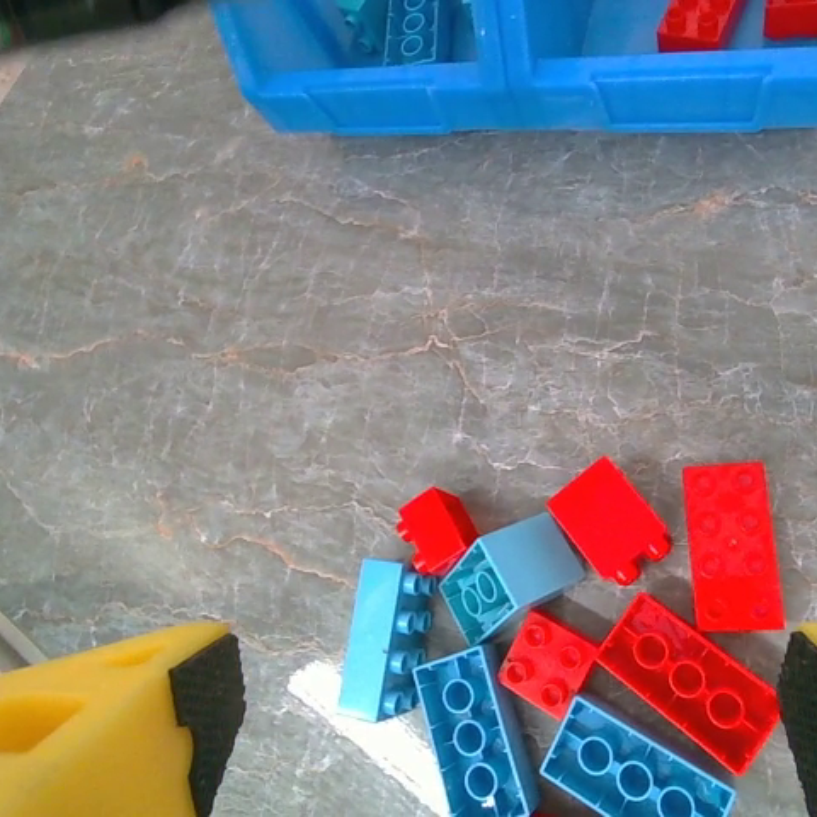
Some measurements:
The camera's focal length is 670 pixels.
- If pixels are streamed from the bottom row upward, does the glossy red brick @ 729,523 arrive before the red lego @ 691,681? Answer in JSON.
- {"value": "no"}
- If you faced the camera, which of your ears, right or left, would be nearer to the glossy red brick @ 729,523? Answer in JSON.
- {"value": "left"}
